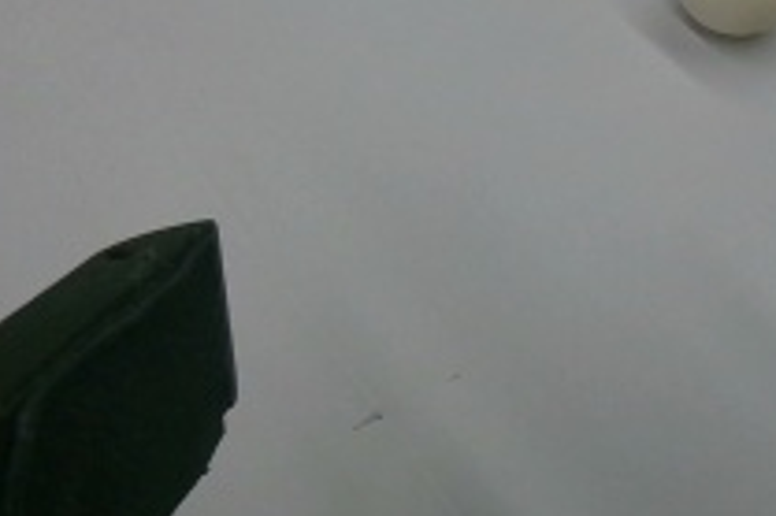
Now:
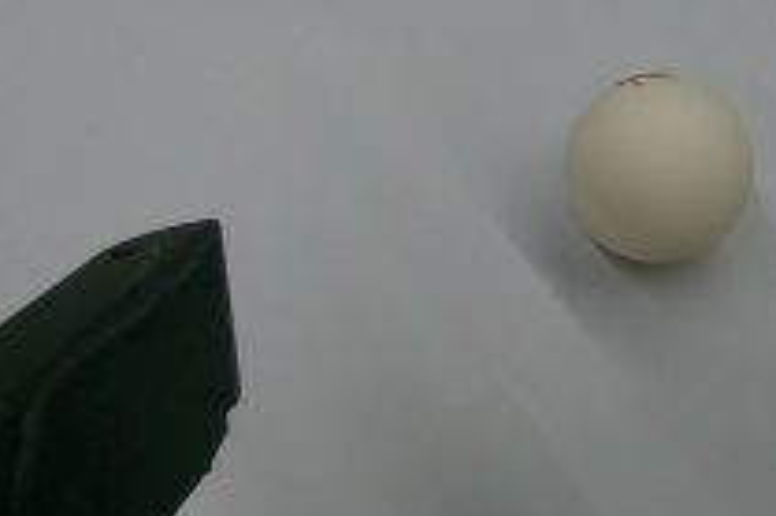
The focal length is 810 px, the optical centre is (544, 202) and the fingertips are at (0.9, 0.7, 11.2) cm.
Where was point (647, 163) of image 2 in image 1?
out of view
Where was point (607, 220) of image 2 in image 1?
out of view
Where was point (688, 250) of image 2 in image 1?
[762, 24]
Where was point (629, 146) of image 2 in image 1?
out of view
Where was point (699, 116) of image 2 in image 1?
out of view
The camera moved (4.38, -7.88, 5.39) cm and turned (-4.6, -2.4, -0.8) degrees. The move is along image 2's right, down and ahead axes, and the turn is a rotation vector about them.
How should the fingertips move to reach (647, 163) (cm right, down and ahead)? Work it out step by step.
Match in image 1: out of view, so can't triangulate
Estimated depth ~ 15.5 cm
Right of the camera = (x - centre x) * depth / focal length = (647 - 544) * 15.5 / 810 = 2.0 cm
Down from the camera = (y - centre y) * depth / focal length = (163 - 202) * 15.5 / 810 = -0.7 cm
Offset = (right, down, depth) - fingertips = (2.0, -0.7, 15.5) - (0.9, 0.7, 11.2) = (1.1, -1.4, 4.3) cm
Between the fingers? no
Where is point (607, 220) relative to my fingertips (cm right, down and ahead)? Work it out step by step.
Match in image 1: out of view, so can't triangulate
Estimated depth ~ 16.4 cm
Right of the camera = (x - centre x) * depth / focal length = (607 - 544) * 16.4 / 810 = 1.3 cm
Down from the camera = (y - centre y) * depth / focal length = (220 - 202) * 16.4 / 810 = 0.4 cm
Offset = (right, down, depth) - fingertips = (1.3, 0.4, 16.4) - (0.9, 0.7, 11.2) = (0.4, -0.3, 5.2) cm
Between the fingers? no
